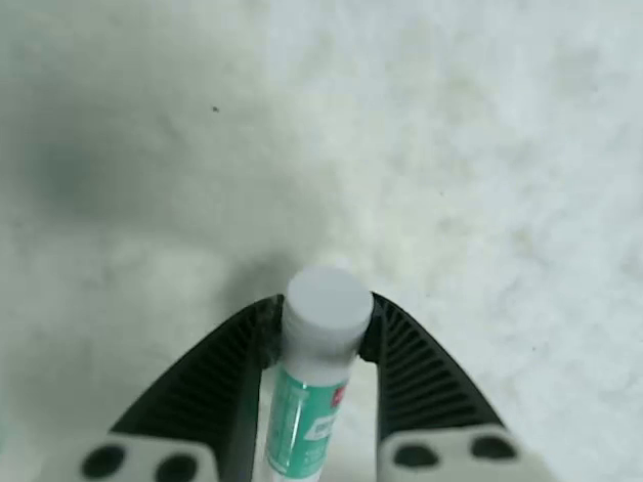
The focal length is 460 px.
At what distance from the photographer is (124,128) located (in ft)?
0.414

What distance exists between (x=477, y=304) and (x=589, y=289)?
37 millimetres

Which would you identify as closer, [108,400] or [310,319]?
[310,319]

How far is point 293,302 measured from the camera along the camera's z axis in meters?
0.117

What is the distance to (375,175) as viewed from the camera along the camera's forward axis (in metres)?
0.138

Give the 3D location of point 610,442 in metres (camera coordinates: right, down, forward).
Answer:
(0.133, 0.093, 0.217)

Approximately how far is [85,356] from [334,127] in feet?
0.422

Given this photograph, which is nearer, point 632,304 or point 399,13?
point 399,13

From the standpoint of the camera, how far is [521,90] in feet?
0.409

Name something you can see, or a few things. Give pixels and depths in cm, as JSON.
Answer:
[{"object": "glue stick", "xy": [317, 345], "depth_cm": 11.6}]

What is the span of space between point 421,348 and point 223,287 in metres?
0.079

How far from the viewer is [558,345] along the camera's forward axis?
179 millimetres

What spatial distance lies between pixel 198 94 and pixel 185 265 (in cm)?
6.0

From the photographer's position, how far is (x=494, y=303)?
17.0cm

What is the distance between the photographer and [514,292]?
0.547ft

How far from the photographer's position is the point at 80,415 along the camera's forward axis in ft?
0.651

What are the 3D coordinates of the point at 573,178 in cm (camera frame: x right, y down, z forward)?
(7.4, -1.8, 13.9)

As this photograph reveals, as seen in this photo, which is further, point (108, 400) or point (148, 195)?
point (108, 400)
